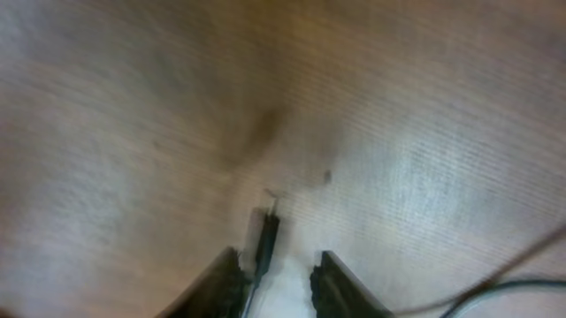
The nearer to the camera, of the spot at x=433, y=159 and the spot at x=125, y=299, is the spot at x=433, y=159.
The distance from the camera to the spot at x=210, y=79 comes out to 84 millimetres.
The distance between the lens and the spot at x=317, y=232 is 120 millimetres.
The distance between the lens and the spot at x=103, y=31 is 79 millimetres.
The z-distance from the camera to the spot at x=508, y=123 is 82 millimetres.
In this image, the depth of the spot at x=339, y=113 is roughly 86 millimetres.
